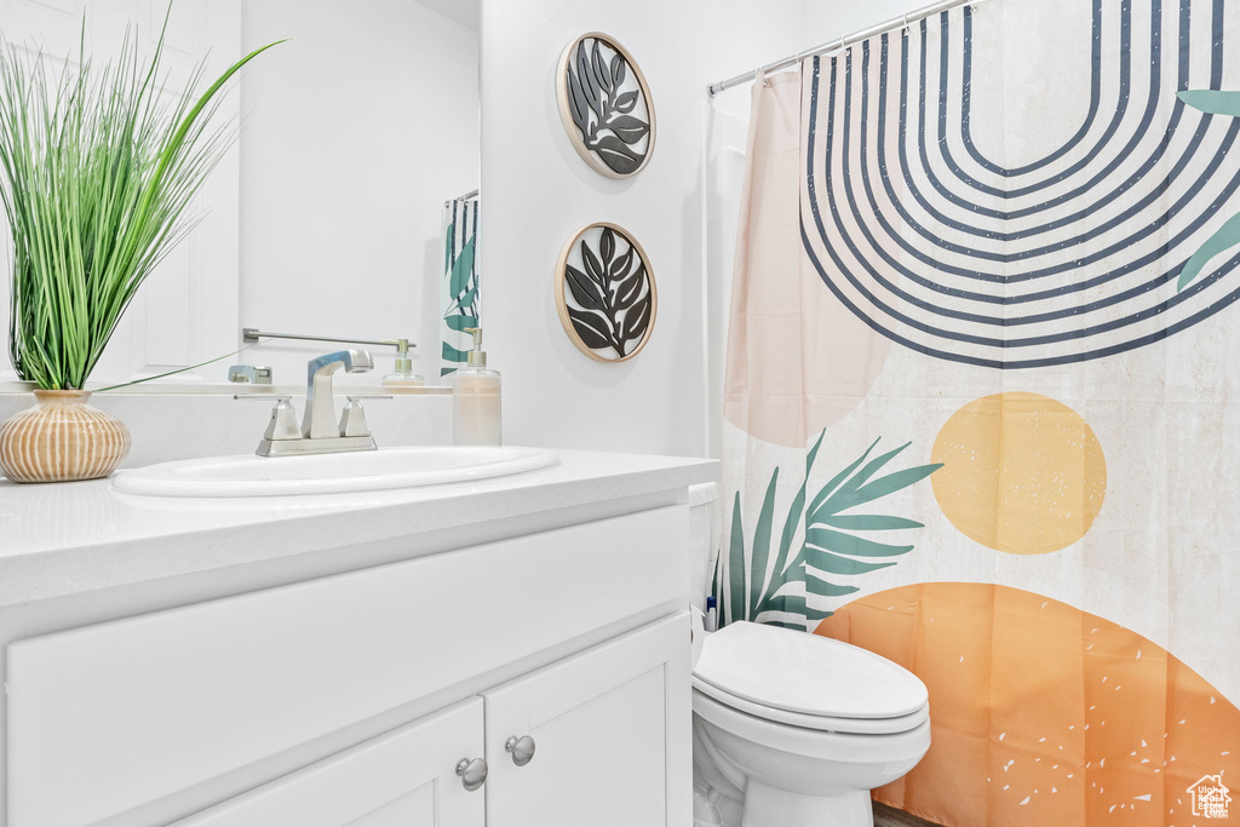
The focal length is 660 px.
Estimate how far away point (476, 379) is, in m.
1.121
